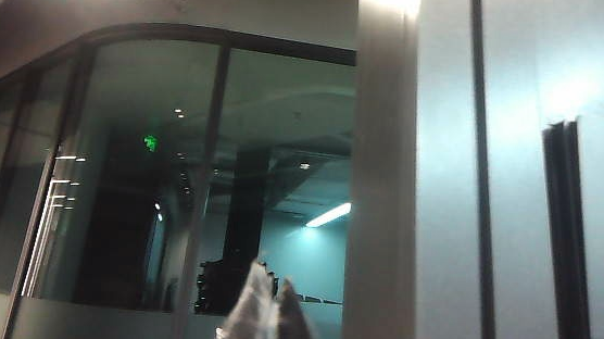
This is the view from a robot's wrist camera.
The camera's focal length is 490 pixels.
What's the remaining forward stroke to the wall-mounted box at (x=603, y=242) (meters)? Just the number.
0.071
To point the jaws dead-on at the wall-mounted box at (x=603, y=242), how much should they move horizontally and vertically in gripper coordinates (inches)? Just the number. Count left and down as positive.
-4.5, 2.2
